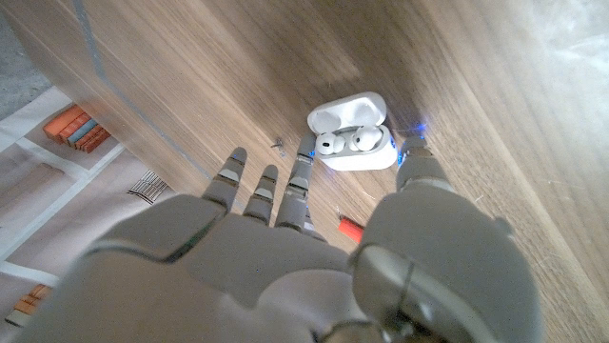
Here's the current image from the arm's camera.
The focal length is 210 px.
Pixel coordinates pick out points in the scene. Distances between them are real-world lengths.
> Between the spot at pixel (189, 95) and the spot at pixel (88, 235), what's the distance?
0.476 m
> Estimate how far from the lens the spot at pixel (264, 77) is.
0.178 m
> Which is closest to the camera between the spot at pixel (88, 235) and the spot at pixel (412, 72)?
The spot at pixel (412, 72)
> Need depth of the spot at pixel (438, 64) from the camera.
0.114 m
